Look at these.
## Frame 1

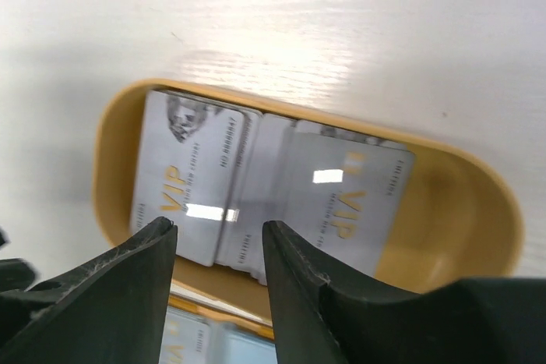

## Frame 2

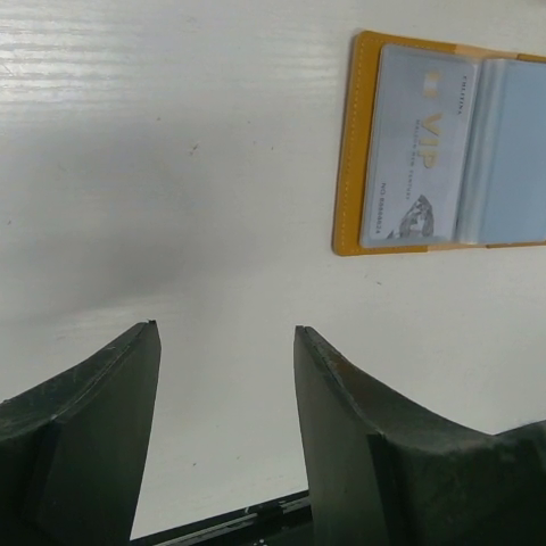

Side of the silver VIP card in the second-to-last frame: left.
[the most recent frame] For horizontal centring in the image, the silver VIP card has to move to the left.
